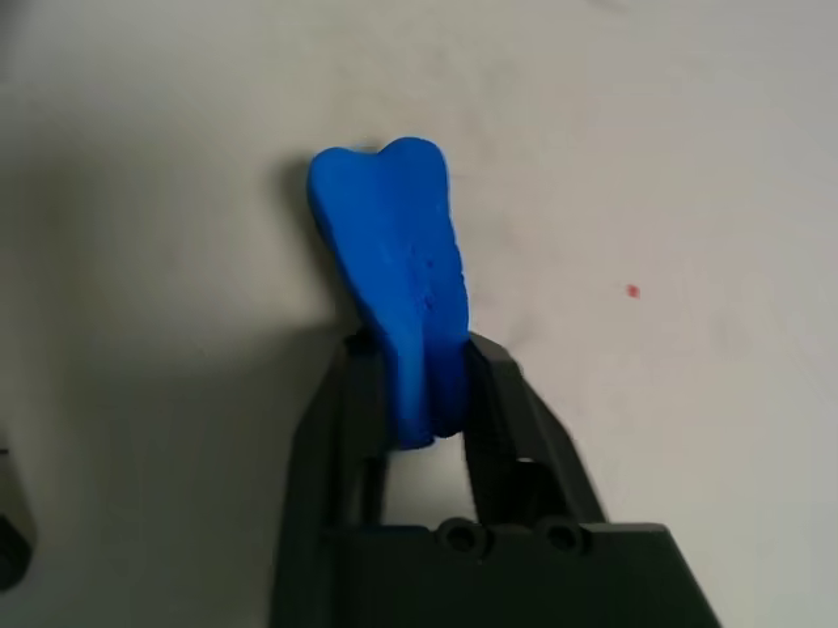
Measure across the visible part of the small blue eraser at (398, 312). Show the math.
True span ≈ 6.9 cm
Edges: (373, 152), (420, 446)
Apparent span = √((420 − 373)² + (446 − 152)²) = 298 px
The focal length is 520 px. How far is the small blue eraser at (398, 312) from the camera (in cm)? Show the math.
Distance = focal length × true span / apparent span = 520 × 6.9 / 298 = 12.0 cm
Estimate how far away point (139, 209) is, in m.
0.138
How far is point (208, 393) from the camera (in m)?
0.141
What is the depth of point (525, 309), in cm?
16.1
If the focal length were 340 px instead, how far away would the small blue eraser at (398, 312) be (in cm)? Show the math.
Distance = focal length × true span / apparent span = 340 × 6.9 / 298 = 7.9 cm
